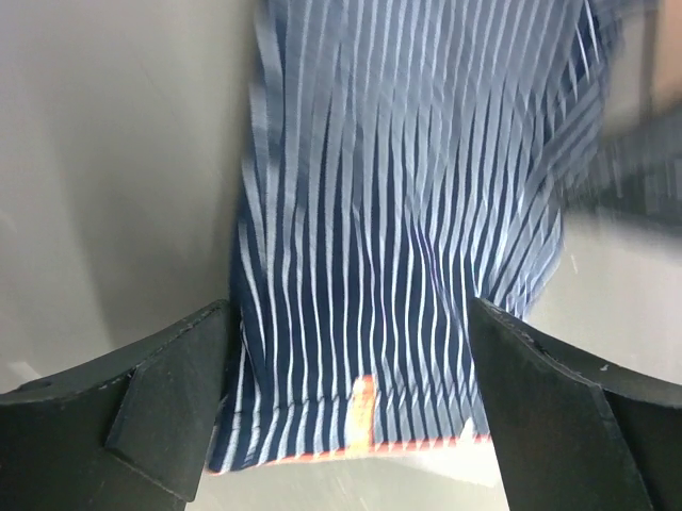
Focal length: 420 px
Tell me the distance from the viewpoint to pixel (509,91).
Pixel (509,91) sits about 0.206 metres away.
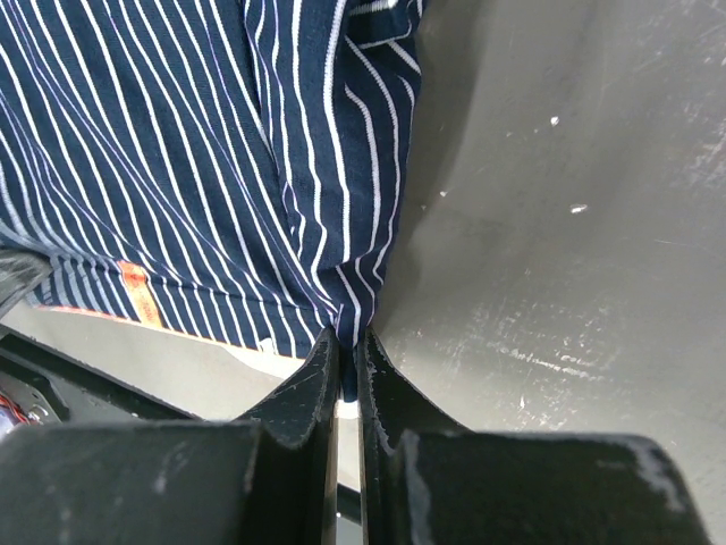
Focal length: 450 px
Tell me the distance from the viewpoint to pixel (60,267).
Pixel (60,267) sits about 0.174 metres away.
